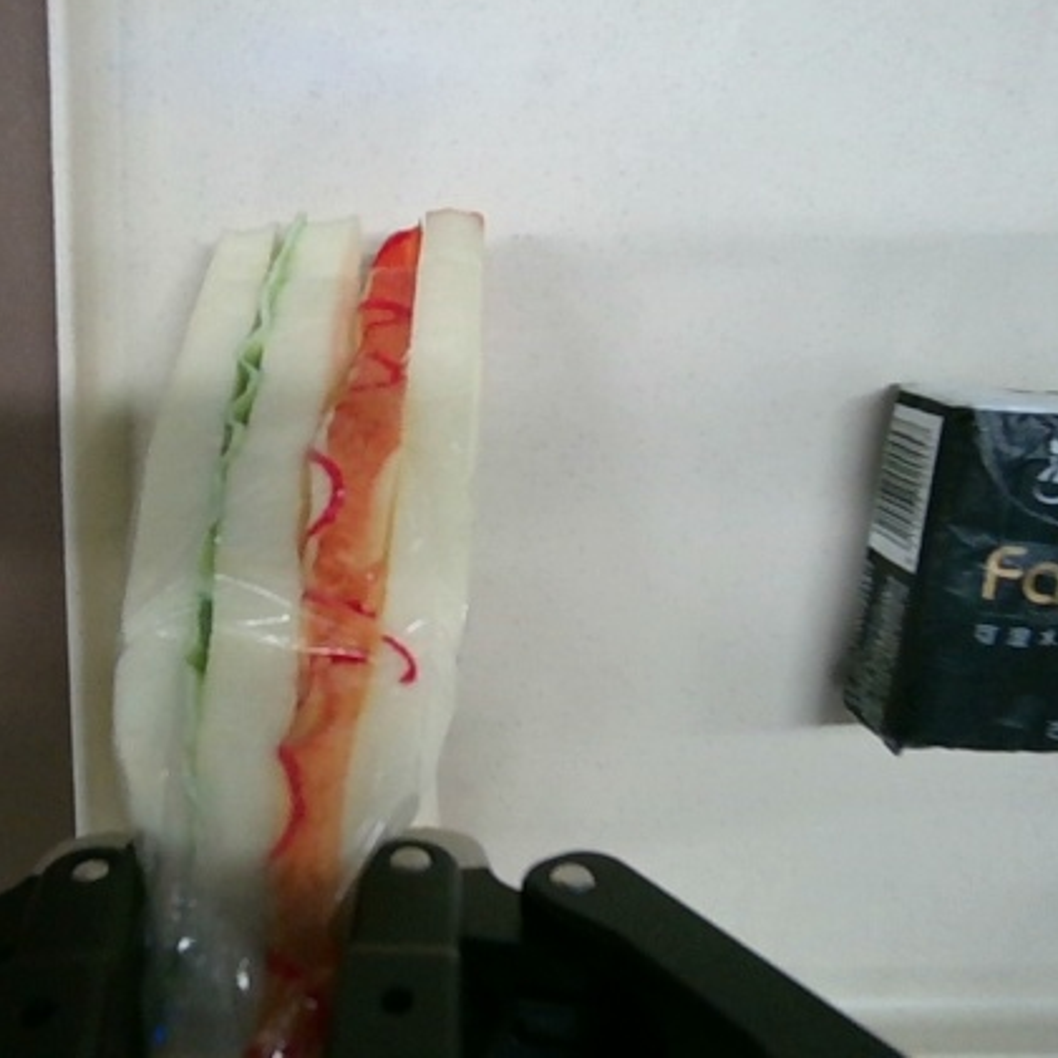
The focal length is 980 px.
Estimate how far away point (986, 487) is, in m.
0.186
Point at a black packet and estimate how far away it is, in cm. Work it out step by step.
Position in the image: (1034, 515)
Endpoints: (994, 748), (1053, 393)
Apparent size = √((1053 - 994)² + (748 - 393)²) = 360 px
Actual size ≈ 7.3 cm
Distance from the camera = focal length · actual size / apparent size = 980 · 7.3 / 360 = 19.9 cm
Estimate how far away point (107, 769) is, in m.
0.216
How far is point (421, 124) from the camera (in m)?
0.192
